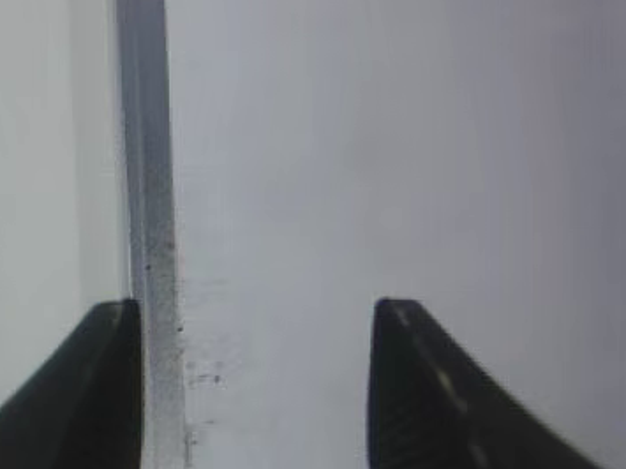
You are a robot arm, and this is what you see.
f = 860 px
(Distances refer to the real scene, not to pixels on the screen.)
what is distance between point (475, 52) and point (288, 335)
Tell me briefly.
Close to 11.9 cm.
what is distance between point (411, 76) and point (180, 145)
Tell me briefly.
Close to 8.4 cm.
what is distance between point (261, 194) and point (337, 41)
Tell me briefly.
Close to 5.9 cm.
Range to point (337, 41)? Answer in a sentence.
It's about 29.4 cm away.
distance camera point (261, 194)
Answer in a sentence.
It's 29.6 cm away.
